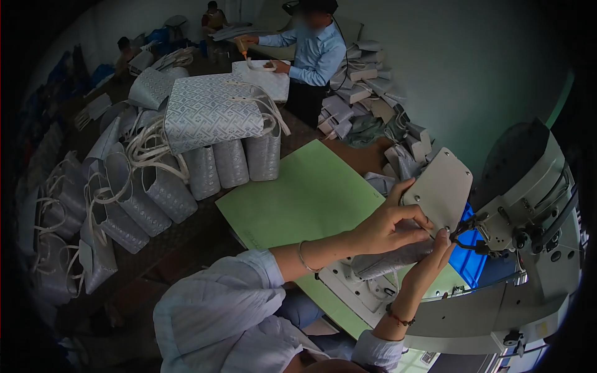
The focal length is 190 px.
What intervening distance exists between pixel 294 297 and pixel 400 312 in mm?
393

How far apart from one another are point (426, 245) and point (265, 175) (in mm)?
620

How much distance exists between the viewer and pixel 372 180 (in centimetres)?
171.4

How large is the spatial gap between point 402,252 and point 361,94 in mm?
1951

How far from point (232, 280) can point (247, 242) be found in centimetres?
45.9

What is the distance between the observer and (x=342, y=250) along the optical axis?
0.29m

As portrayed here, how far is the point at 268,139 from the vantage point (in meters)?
0.58

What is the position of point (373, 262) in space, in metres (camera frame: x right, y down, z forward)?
(0.152, 0.164, 0.370)

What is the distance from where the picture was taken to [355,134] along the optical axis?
209.3 centimetres

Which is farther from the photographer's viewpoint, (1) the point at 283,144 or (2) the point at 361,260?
(1) the point at 283,144

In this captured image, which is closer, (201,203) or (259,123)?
(259,123)

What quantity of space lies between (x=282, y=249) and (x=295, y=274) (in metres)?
0.06

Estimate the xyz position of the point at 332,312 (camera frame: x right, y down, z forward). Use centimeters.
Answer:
(10.1, 43.4, 54.4)

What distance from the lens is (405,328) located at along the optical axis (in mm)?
229

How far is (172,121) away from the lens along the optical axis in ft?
1.21

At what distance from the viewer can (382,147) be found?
1972mm

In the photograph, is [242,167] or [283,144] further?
[283,144]

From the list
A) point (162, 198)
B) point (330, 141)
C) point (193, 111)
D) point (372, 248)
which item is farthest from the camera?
point (330, 141)

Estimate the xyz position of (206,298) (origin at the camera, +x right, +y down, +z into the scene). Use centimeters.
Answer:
(-10.1, 11.7, 15.5)

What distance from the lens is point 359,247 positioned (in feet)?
0.88

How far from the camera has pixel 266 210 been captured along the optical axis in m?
0.74

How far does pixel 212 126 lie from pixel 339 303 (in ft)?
2.19

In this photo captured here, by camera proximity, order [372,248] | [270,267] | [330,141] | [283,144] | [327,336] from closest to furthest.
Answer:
[372,248] → [270,267] → [327,336] → [283,144] → [330,141]
